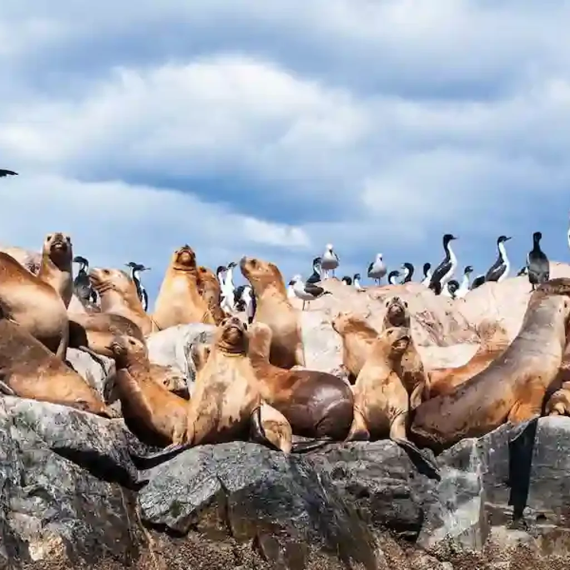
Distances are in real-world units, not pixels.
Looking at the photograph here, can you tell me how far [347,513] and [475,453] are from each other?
144cm

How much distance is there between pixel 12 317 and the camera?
30.6ft

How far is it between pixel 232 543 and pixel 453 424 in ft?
8.82

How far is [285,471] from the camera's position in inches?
303

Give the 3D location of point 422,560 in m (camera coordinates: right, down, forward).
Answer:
(0.89, 1.79, 8.37)

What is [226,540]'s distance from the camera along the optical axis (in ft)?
24.1

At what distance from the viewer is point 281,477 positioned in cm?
761

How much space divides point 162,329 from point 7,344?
5.59 metres

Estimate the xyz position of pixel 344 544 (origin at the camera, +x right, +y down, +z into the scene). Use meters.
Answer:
(0.36, 1.54, 7.67)

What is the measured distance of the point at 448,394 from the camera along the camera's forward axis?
9672mm

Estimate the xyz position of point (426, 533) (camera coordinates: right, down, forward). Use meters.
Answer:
(0.94, 1.65, 8.54)

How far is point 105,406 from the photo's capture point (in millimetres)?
8625

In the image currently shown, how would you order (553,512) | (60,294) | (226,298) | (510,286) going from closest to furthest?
(553,512)
(60,294)
(510,286)
(226,298)

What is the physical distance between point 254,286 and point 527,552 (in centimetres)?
501

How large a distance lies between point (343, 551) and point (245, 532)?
63cm

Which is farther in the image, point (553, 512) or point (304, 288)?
point (304, 288)

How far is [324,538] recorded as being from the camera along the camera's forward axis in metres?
7.56

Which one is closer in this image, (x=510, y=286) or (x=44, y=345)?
(x=44, y=345)

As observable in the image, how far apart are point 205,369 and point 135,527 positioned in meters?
1.47

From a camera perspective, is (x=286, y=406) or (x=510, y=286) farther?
(x=510, y=286)

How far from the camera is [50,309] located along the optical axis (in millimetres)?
9539

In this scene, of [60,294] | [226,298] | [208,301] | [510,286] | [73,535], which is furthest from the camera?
[226,298]

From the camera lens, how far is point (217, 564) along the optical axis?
7219 mm
